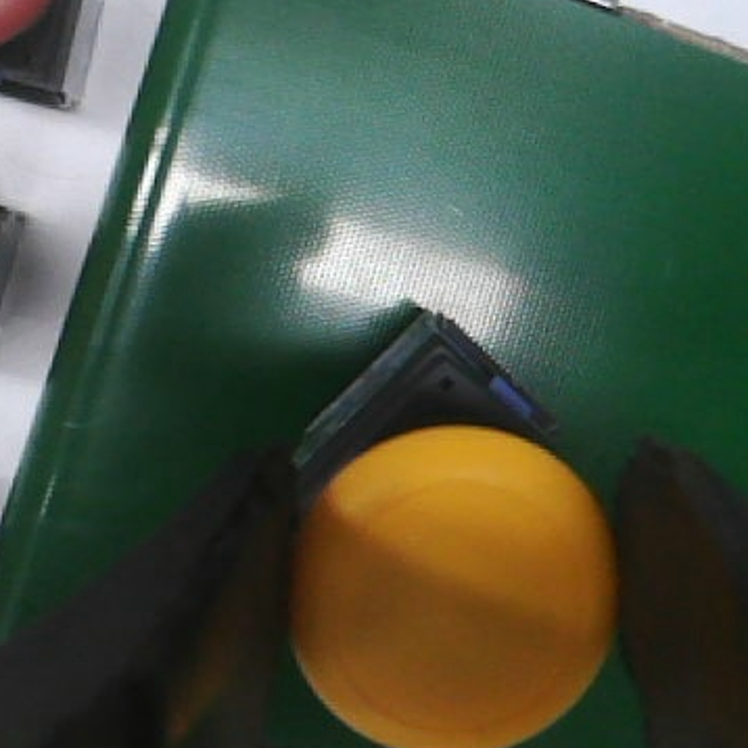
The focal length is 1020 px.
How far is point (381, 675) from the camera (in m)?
0.120
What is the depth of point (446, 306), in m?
0.192
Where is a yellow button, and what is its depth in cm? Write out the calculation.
Location: (452, 569)
Edge pixels: (293, 592), (615, 592)
Size in pixels = 615 - 293 = 322 px
Actual size ≈ 3.9 cm
Distance from the camera = focal length · actual size / size in pixels = 1020 · 3.9 / 322 = 12.4 cm
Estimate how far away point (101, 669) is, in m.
0.072
